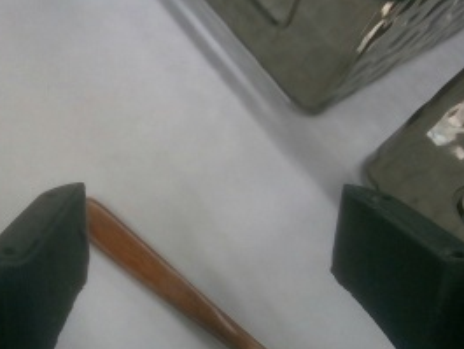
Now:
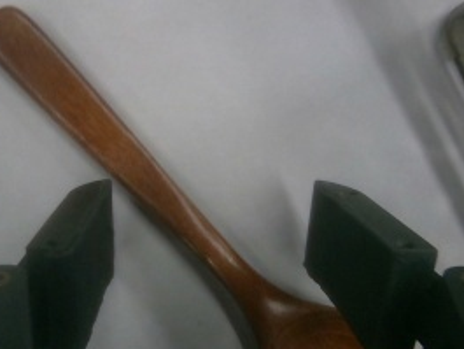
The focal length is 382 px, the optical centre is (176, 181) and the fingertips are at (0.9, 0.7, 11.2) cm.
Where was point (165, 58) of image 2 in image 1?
[189, 216]
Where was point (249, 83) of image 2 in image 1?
[246, 223]
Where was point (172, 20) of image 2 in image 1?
[189, 190]
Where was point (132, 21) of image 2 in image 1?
[164, 196]
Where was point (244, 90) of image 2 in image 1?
[243, 229]
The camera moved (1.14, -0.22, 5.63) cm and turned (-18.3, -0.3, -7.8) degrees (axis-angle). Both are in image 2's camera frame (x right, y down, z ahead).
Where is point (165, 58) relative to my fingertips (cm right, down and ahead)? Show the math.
Same point in image 1: (189, 216)
Lens distortion: small
With the camera's turn undone = (189, 216) rotated by (18.3, 0.3, 7.8) degrees = (195, 94)
Shift in y = 94 - 58 = 36 px
Pixels from centre = 94 - 181 = -87 px
Depth = (focal length * move down - pixels from centre * move ahead) / shift = (382 * (-0.22) - (-87) * 5.63) / 36 = (-84.04 - (-489.81)) / 36 = 405.77 / 36 = 11.3 cm
Right of the camera = (x - centre x) * depth / focal length = (165 - 176) * 11.3 / 382 = -0.3 cm
Down from the camera = (y - centre y) * depth / focal length = (58 - 181) * 11.3 / 382 = -3.6 cm
Offset = (right, down, depth) - fingertips = (-0.3, -3.6, 11.3) - (0.9, 0.7, 11.2) = (-1.2, -4.3, 0.1) cm
Between the fingers? no
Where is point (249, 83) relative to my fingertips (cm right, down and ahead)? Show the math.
Same point in image 1: (246, 223)
Lens distortion: small
With the camera's turn undone = (246, 223) rotated by (18.3, 0.3, 7.8) degrees = (251, 110)
Shift in y = 110 - 83 = 27 px
Pixels from centre = 110 - 181 = -71 px
Depth = (focal length * move down - pixels from centre * move ahead) / shift = (382 * (-0.22) - (-71) * 5.63) / 27 = (-84.04 - (-399.73)) / 27 = 315.69 / 27 = 11.7 cm
Right of the camera = (x - centre x) * depth / focal length = (249 - 176) * 11.7 / 382 = 2.2 cm
Down from the camera = (y - centre y) * depth / focal length = (83 - 181) * 11.7 / 382 = -3.0 cm
Offset = (right, down, depth) - fingertips = (2.2, -3.0, 11.7) - (0.9, 0.7, 11.2) = (1.3, -3.7, 0.5) cm
Between the fingers? no
